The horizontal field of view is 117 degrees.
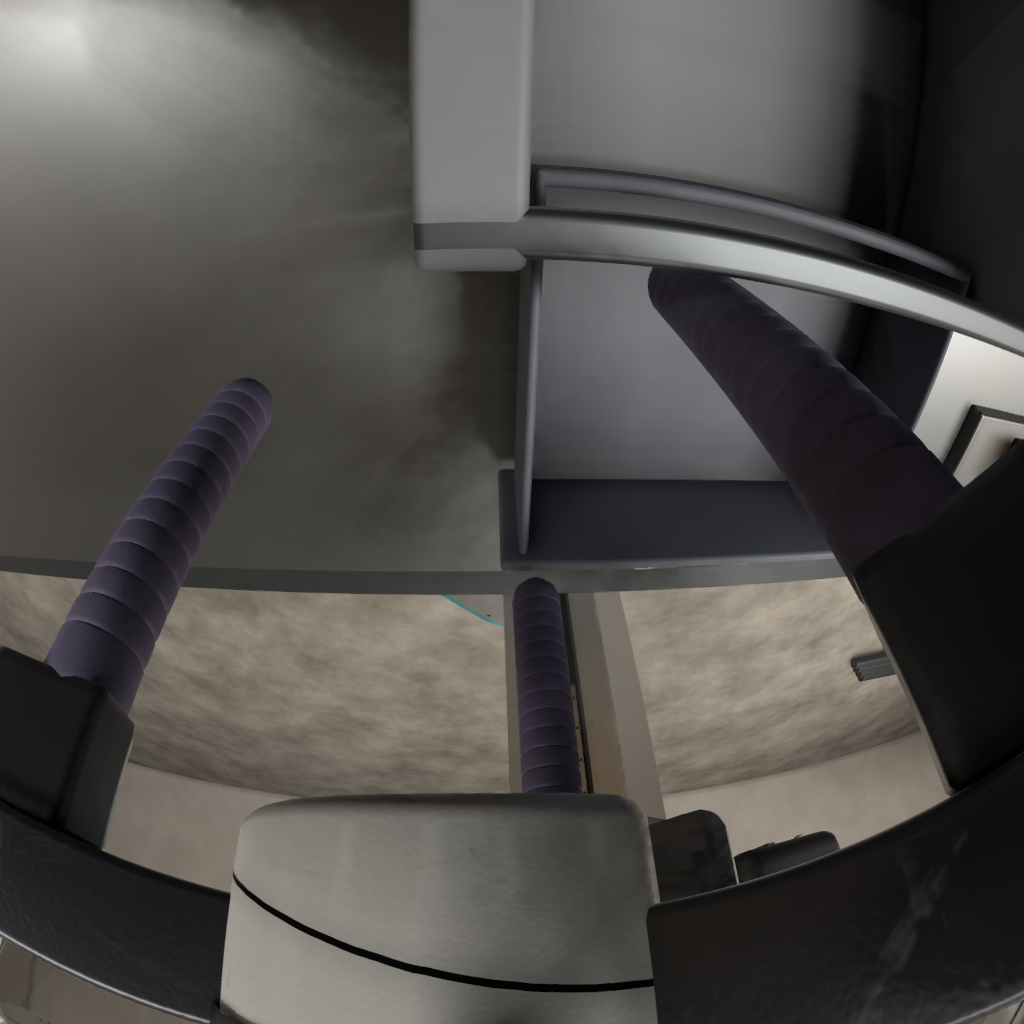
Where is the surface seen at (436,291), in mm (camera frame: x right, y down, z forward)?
(-29, -84, 177)

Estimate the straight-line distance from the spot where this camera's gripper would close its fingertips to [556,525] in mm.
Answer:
69

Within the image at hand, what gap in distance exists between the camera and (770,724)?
258.2 centimetres

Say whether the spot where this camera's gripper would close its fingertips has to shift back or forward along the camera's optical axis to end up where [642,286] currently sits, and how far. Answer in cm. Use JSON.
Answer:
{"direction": "forward", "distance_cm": 2.4}

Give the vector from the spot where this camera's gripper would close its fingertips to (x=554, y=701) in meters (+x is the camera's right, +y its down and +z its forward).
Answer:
(0.021, 0.077, -0.001)

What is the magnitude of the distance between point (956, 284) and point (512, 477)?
20.1 centimetres

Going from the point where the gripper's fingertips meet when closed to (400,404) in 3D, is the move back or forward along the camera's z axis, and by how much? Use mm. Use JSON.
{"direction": "forward", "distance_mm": 69}

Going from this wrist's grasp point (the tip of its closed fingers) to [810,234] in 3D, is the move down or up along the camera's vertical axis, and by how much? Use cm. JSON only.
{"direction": "up", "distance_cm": 8.4}

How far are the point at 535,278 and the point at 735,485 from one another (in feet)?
0.50

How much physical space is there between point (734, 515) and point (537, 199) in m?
0.16

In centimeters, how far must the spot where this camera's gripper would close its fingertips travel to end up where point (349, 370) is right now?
9.1

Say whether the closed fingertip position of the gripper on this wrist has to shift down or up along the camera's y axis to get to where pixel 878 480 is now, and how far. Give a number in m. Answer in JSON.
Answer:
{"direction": "down", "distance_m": 0.018}

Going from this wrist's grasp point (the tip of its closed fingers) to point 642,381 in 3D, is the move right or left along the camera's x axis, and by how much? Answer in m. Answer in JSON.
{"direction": "right", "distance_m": 0.060}

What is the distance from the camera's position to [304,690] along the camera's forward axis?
2032 millimetres

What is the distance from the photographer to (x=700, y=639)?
1857mm

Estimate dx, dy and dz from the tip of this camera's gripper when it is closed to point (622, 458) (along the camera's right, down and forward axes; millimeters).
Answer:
(56, -2, 74)

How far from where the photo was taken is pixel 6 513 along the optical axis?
0.23 metres

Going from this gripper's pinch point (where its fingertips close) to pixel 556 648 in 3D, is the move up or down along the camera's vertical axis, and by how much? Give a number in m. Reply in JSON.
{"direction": "down", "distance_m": 0.065}

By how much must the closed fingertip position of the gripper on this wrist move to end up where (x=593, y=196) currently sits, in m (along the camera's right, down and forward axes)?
(0.035, -0.083, 0.002)

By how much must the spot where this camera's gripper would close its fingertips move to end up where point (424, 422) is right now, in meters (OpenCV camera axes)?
(-0.030, -0.018, 0.076)
